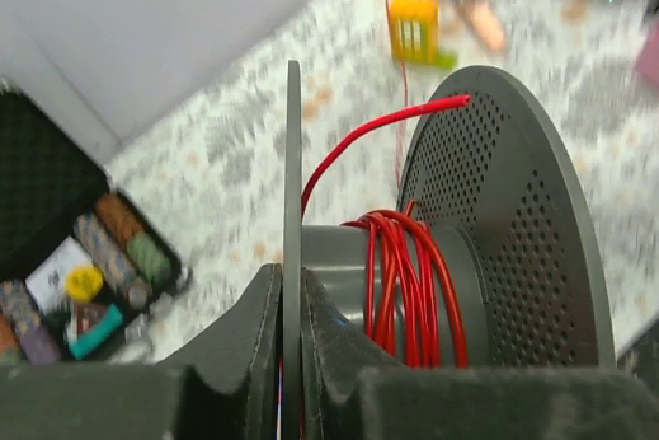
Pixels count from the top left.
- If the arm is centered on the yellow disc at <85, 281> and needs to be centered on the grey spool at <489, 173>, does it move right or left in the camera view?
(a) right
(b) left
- (a)
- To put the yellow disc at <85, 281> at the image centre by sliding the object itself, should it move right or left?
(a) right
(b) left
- (a)
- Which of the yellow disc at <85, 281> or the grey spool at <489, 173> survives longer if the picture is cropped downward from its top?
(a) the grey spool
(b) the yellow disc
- (b)
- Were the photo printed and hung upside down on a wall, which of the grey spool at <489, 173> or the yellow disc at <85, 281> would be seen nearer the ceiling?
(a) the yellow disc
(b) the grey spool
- (a)
